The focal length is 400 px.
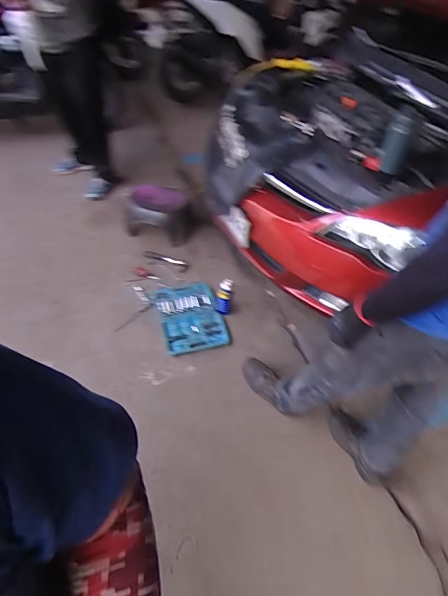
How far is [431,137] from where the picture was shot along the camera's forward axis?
5.020 feet

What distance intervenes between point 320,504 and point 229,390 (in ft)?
1.718

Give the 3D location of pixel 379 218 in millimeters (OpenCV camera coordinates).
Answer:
(551, -283, 1404)

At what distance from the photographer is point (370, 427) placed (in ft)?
4.483

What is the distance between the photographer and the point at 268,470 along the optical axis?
1.476m

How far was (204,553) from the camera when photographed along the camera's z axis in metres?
1.294

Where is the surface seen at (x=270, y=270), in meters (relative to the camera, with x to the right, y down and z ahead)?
(0.208, -0.122, 1.776)

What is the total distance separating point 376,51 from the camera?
2.129m

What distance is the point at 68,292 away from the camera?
2003 mm

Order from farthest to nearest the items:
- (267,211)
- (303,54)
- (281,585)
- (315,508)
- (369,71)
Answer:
1. (303,54)
2. (369,71)
3. (267,211)
4. (315,508)
5. (281,585)

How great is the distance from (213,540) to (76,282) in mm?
1355

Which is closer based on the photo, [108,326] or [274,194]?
[274,194]

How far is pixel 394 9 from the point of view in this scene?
6.494ft

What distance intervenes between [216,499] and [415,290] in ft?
3.401

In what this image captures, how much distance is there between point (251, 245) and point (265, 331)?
42.2 cm

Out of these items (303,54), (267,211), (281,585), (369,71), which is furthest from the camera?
(303,54)

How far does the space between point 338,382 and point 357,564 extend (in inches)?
26.67

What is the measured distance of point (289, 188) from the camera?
1.629 m

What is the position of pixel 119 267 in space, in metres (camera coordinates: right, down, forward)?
(-0.567, -0.166, 2.142)

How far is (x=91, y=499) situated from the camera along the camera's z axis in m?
0.289

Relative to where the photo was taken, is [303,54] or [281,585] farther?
[303,54]

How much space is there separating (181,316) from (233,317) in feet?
0.836

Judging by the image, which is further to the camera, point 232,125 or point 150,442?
point 232,125
